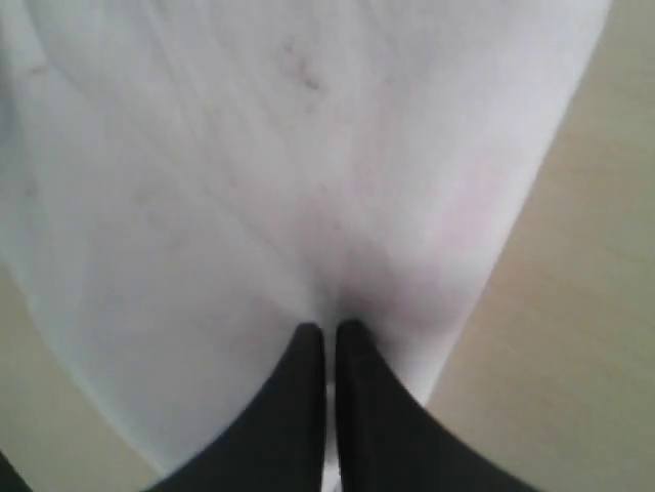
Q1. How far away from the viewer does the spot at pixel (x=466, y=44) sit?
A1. Somewhere near 5 in.

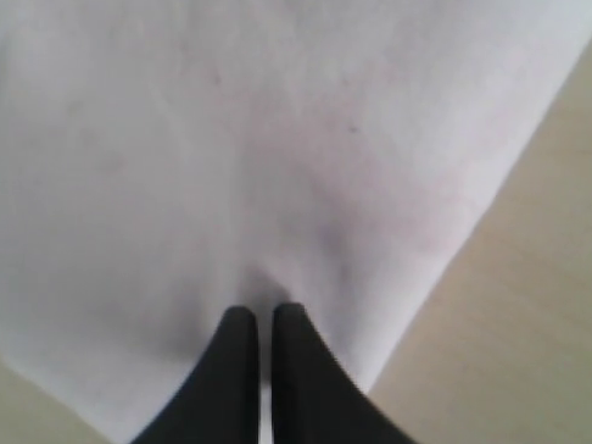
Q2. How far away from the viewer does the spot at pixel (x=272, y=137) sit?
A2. Somewhere near 5 in.

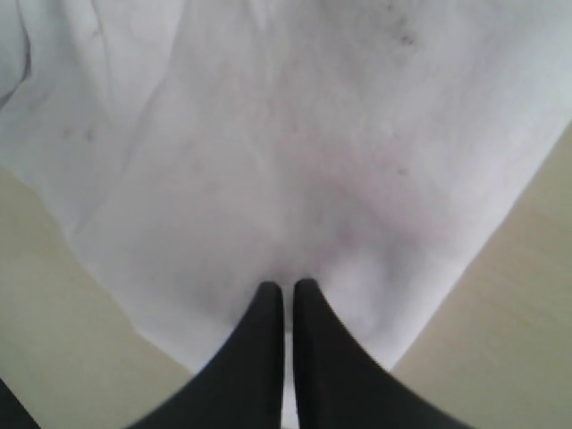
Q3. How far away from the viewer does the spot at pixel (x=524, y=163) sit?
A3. Somewhere near 5 in.

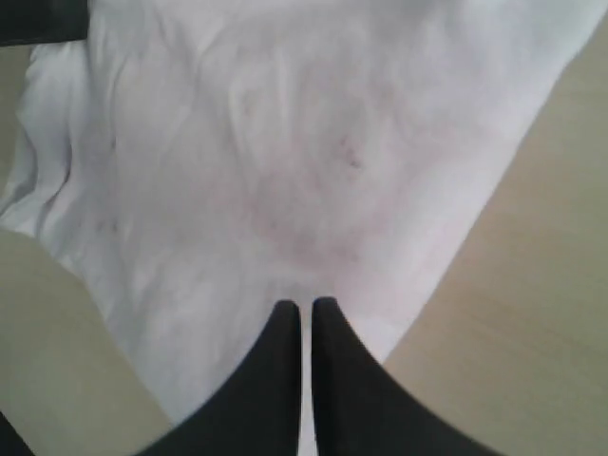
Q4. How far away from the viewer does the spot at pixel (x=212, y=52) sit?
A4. Somewhere near 10 in.

